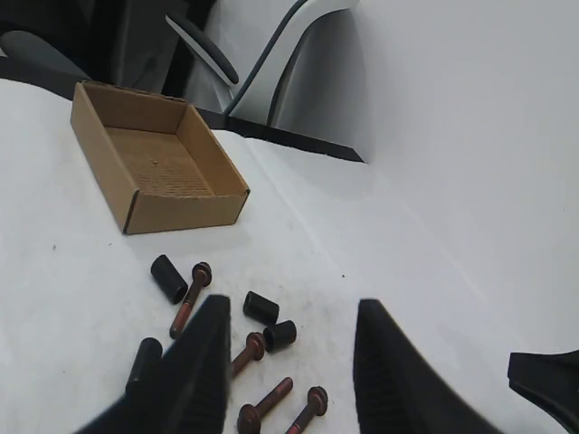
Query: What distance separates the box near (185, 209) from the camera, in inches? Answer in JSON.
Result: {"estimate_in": 14.8}
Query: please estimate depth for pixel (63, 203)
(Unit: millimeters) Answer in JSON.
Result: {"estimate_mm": 358}
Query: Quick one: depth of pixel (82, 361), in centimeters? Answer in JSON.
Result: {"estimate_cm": 26.9}
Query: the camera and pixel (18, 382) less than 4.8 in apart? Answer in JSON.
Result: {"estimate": false}
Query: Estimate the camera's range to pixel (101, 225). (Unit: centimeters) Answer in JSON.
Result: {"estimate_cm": 35.9}
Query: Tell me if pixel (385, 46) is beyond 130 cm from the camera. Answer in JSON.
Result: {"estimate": false}
